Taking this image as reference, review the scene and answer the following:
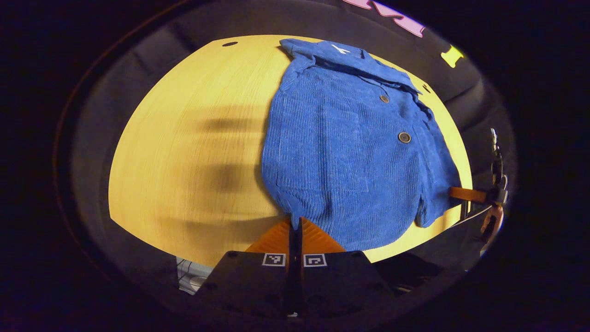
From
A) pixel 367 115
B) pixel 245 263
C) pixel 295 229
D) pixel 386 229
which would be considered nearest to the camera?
pixel 245 263

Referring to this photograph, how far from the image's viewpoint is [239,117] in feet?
0.63

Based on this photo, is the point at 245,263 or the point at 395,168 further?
the point at 395,168

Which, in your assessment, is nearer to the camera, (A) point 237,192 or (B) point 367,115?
(A) point 237,192

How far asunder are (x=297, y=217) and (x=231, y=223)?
0.08 meters

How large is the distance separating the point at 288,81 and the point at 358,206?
24.2 centimetres

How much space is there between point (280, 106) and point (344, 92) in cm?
12.1

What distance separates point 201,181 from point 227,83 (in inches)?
8.33

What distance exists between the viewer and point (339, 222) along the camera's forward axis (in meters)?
0.15

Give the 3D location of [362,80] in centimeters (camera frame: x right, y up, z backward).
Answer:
(14.4, 21.7, -23.7)

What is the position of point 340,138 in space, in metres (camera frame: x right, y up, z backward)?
(0.060, 0.047, -0.186)

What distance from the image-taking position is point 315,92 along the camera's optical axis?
0.686ft

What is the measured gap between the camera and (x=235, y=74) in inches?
8.79

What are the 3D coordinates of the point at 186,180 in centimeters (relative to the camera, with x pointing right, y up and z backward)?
(-14.8, -1.6, -16.1)

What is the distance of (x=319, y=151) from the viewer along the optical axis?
0.18 m

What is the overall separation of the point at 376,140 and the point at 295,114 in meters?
0.13

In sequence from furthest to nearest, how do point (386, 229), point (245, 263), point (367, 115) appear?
point (367, 115) > point (386, 229) > point (245, 263)

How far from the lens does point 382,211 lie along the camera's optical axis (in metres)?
0.16

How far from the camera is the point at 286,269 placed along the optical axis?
0.206 feet

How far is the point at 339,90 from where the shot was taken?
0.22 m

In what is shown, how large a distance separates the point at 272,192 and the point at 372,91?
281 millimetres

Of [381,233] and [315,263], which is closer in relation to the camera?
[315,263]

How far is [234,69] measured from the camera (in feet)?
0.75
